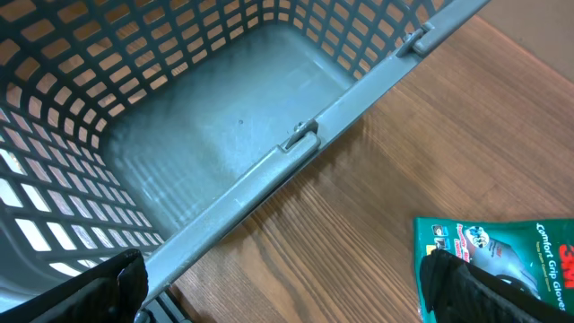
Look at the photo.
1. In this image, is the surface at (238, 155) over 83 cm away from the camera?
No.
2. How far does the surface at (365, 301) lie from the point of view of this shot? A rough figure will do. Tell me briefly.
Estimated at 39 cm.
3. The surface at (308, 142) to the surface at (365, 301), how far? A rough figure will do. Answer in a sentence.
That's roughly 31 cm.
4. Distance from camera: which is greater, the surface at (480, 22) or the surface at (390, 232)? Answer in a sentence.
I think the surface at (480, 22).
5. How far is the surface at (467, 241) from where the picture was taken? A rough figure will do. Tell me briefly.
40 cm.
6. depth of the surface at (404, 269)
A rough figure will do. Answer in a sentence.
Its depth is about 40 cm.
